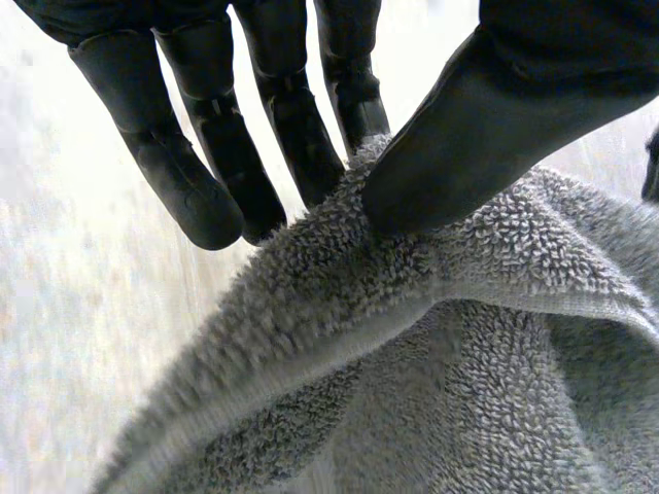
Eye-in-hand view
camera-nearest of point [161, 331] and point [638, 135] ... point [161, 331]
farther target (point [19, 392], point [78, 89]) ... point [78, 89]
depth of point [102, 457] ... 55.1 cm
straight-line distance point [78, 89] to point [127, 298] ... 32.6 cm
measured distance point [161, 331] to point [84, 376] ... 11.2 cm
